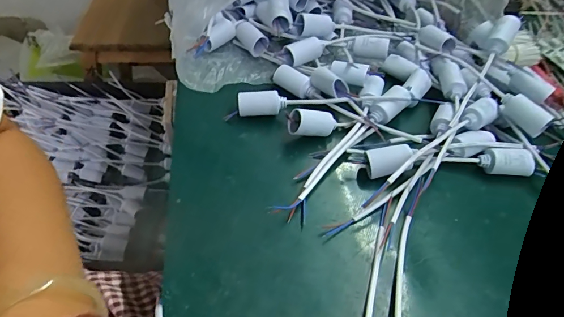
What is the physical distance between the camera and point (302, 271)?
0.337 meters

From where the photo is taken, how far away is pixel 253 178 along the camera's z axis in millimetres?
402

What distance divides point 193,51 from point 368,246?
1.027 feet

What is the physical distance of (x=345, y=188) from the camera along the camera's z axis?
40.3 centimetres

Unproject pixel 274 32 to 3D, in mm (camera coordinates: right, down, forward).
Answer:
(-9, -163, 527)

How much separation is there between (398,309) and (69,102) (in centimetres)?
84.9

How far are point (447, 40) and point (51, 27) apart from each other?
1.518m

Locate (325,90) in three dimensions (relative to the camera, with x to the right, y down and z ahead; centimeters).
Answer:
(4.8, -7.6, 45.5)

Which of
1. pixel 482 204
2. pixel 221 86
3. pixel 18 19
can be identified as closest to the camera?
pixel 482 204

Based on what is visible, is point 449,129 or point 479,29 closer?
point 449,129

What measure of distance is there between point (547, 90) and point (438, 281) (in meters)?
0.263

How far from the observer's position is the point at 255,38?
0.526 meters

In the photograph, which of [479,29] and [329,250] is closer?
[329,250]

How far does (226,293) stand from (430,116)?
0.306 meters

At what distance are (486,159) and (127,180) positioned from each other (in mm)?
695

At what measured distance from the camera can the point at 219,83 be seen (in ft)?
1.567

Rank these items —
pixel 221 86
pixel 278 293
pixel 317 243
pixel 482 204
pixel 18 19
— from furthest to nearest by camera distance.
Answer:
pixel 18 19, pixel 221 86, pixel 482 204, pixel 317 243, pixel 278 293

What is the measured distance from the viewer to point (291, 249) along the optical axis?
13.80 inches

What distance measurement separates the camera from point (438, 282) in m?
0.343

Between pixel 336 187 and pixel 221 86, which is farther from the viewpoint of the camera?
pixel 221 86

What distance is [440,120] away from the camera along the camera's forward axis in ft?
1.432

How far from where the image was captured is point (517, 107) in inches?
17.11

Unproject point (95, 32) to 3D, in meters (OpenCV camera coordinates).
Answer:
(-0.534, -0.362, 1.171)
